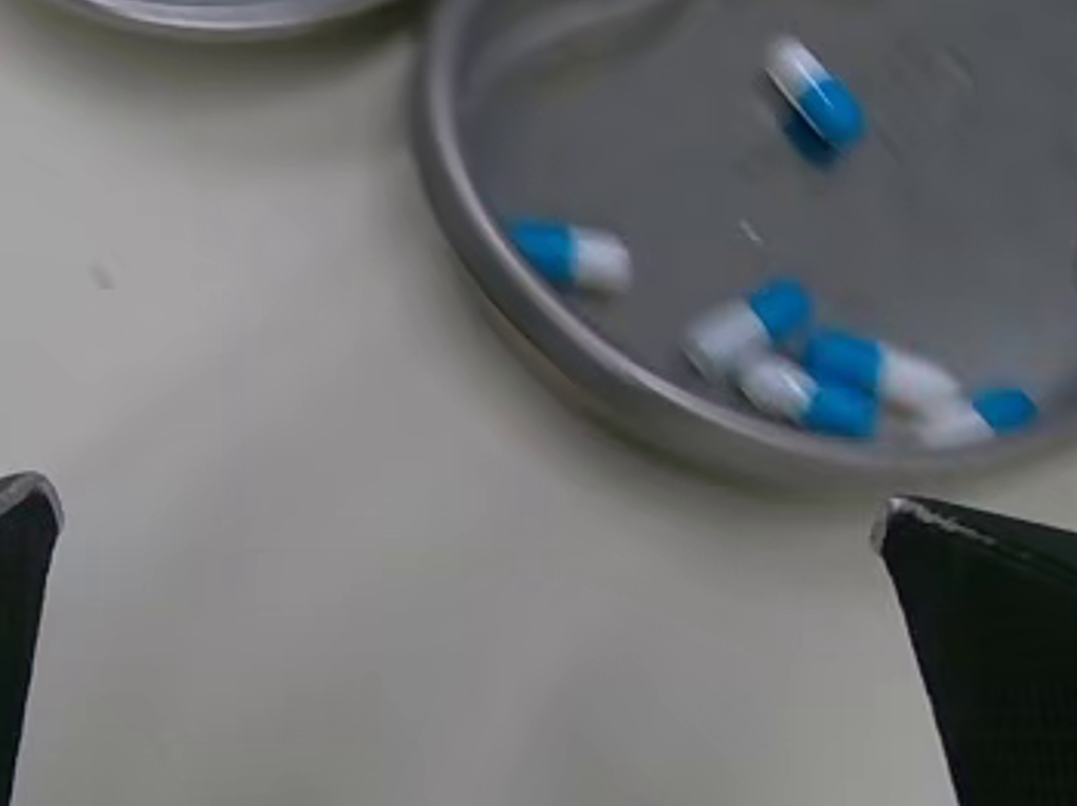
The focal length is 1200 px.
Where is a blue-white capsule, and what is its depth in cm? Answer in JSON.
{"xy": [823, 99], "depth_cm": 20.3}
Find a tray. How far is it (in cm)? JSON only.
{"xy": [589, 90], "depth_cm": 20.1}
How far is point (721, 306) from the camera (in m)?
0.189
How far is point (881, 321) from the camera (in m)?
0.192
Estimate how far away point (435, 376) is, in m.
0.178
